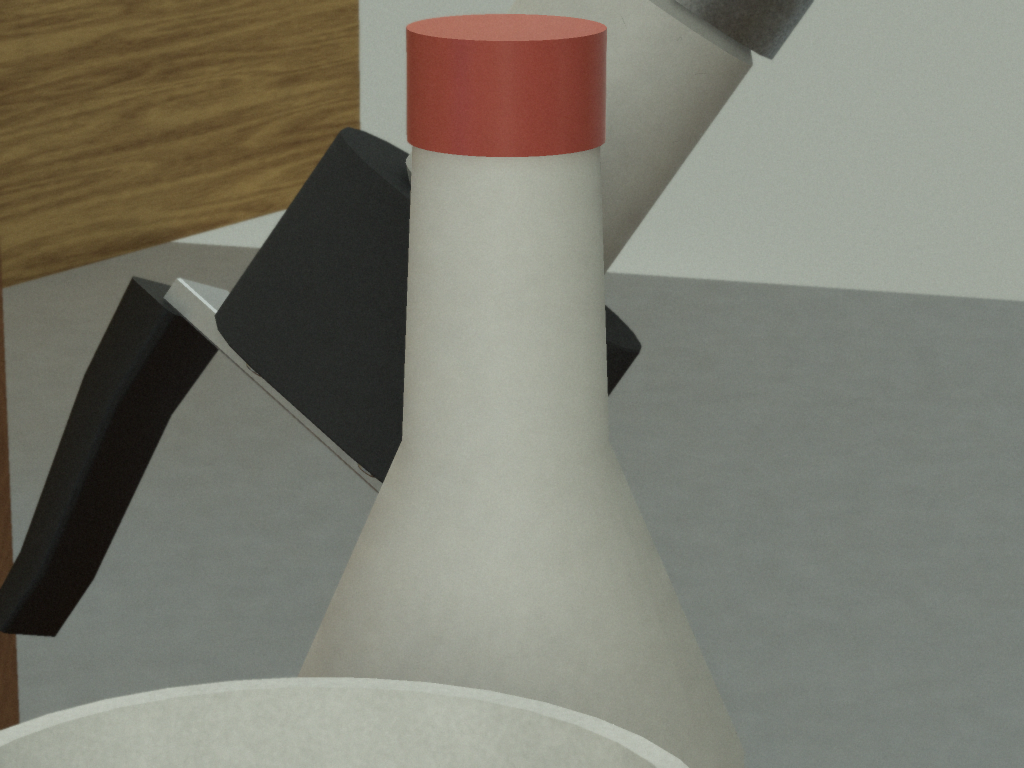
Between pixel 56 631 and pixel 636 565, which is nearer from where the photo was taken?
pixel 636 565

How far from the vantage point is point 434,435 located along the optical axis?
0.459 meters

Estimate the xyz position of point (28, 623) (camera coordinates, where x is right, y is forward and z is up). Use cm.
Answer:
(-10.4, 65.6, -5.2)

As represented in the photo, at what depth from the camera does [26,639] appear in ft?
10.525

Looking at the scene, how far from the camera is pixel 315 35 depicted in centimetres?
548.8

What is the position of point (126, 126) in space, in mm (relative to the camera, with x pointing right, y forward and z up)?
(-640, 5059, 428)

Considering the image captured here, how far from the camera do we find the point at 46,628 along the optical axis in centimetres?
66.3

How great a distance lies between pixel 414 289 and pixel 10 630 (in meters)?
0.225

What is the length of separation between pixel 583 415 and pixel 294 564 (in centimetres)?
301.9

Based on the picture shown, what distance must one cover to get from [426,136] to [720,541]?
3.118 m

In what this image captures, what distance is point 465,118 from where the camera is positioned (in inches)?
17.50

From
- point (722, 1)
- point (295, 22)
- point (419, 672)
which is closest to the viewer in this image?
point (419, 672)

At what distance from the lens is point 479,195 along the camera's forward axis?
447mm

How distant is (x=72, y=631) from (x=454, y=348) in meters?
2.830

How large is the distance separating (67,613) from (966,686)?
8.162 ft

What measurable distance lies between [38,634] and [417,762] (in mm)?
352

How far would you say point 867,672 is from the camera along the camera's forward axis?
311.6 centimetres

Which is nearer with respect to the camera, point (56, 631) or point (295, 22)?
point (56, 631)

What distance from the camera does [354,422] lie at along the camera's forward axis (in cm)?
60.0

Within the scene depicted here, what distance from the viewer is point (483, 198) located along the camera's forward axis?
0.447 meters

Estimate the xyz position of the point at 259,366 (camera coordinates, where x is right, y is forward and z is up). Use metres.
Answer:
(-0.051, 0.611, 0.004)

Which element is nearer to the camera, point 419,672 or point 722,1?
point 419,672

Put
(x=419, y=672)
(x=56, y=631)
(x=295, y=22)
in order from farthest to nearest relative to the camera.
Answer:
(x=295, y=22)
(x=56, y=631)
(x=419, y=672)
